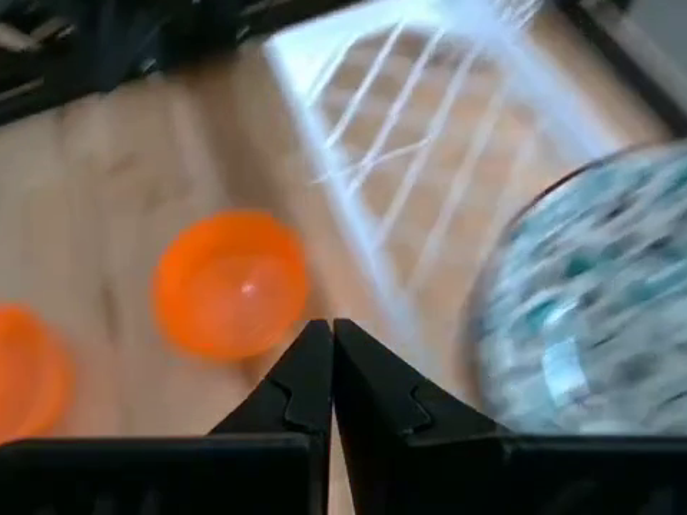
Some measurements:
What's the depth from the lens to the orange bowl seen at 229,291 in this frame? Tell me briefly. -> Around 39.4 cm.
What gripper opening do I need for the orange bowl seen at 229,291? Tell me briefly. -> Around 11.8 cm, I'd say.
